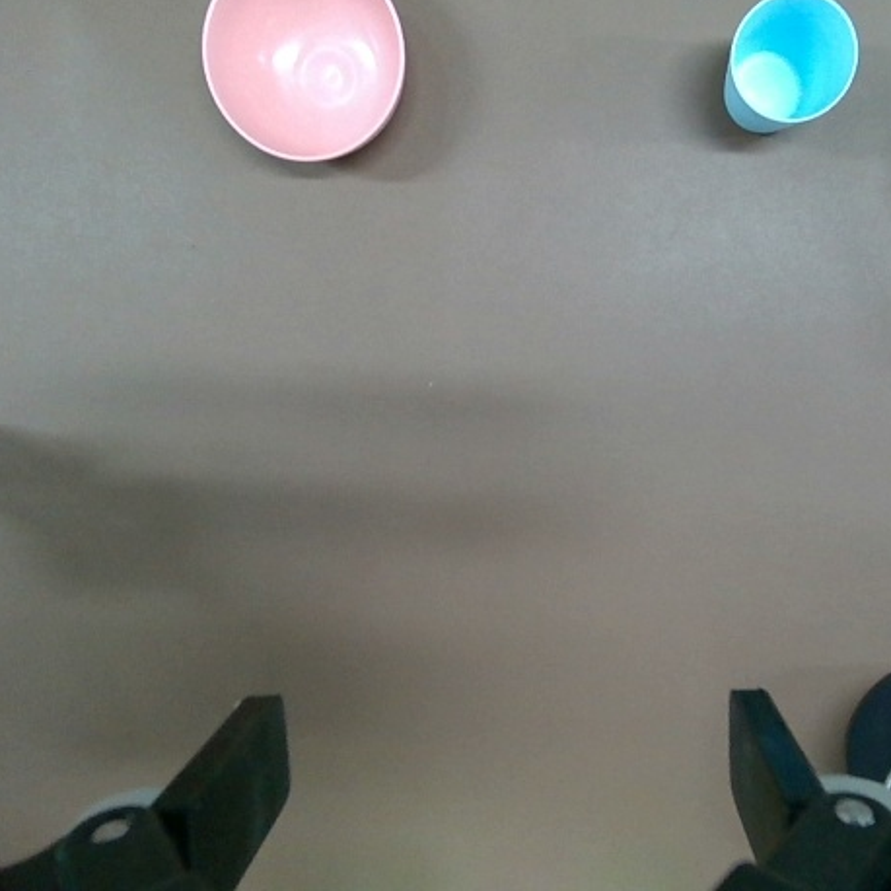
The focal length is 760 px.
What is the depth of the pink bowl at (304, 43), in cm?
49.8
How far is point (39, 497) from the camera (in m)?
0.60
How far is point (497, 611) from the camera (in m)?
0.60
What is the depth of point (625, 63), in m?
0.53
